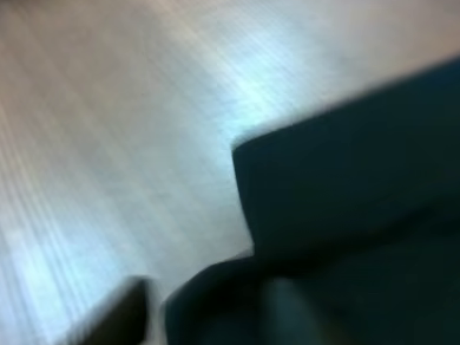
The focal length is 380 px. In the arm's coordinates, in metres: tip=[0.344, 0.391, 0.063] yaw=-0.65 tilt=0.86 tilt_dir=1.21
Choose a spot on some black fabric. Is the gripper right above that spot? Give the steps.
Black fabric: pixel (418, 195)
Spot straight below the gripper: (265, 299)
Error right in the picture ≈ 0.062 m
Error up in the picture ≈ 0.037 m
Picture right, in the arm's axes = (cos(yaw), sin(yaw)) = (cos(-0.65), sin(-0.65)) = (0.796, -0.605)
Picture up, in the arm's axes = (-sin(yaw), cos(yaw)) = (0.605, 0.796)
Move = error right · picture right + error up · picture up = 0.062 · (0.796, -0.605) + 0.037 · (0.605, 0.796) = (0.072, -0.008) m
Target = tip + move = (0.344, 0.391) + (0.072, -0.008) = (0.416, 0.383) m
Distance to move = √(0.072² + (-0.008)²) = 0.072 m
Lined up (within 0.02 m)? 0.072 ≥ 0.02, so no
